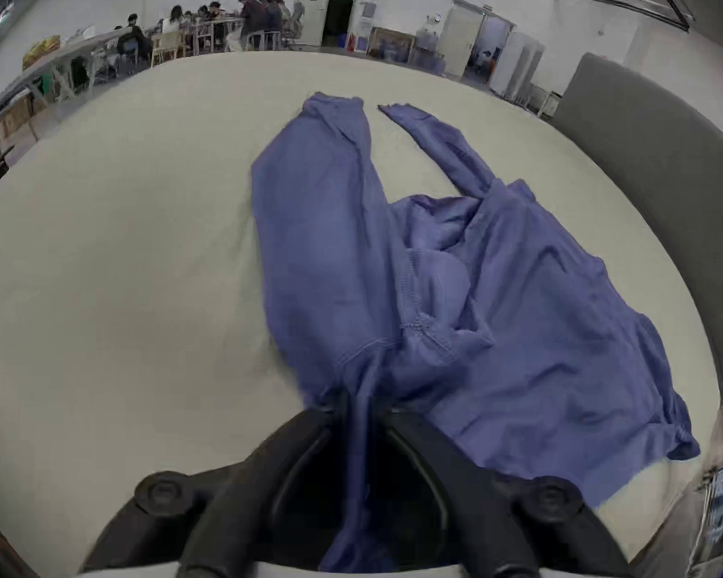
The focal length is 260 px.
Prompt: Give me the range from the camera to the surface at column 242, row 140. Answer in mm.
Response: 254 millimetres

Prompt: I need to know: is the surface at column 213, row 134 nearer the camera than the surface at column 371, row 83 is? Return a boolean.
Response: true

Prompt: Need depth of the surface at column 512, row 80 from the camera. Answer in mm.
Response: 4117 millimetres

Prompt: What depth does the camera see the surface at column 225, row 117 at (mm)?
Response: 291 millimetres

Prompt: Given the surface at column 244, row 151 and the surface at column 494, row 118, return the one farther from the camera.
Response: the surface at column 494, row 118

